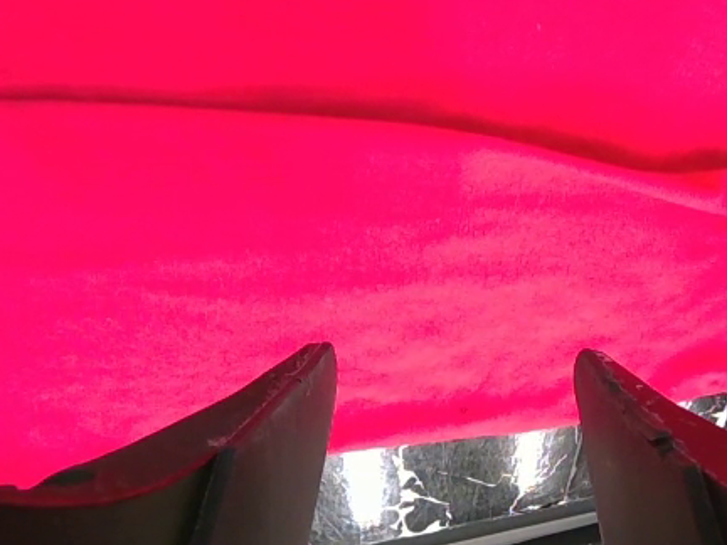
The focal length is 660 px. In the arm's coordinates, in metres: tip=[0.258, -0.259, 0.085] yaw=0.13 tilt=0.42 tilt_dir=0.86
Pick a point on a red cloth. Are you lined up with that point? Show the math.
Red cloth: pixel (660, 118)
Spot straight below the gripper: (388, 223)
Error right in the image: about 0.091 m
Error up in the image: about 0.025 m
Image right, in the arm's axes = (cos(yaw), sin(yaw)) = (cos(0.13), sin(0.13)) = (0.992, 0.130)
Image up, in the arm's axes = (-sin(yaw), cos(yaw)) = (-0.130, 0.992)
Move = error right * image right + error up * image up = 0.091 * (0.992, 0.130) + 0.025 * (-0.130, 0.992) = (0.087, 0.037) m
New position = tip + move = (0.258, -0.259) + (0.087, 0.037) = (0.345, -0.222) m
Distance to move = sqrt(0.087^2 + 0.037^2) = 0.095 m
Lined up (within 0.02 m)? 0.095 >= 0.02, so no
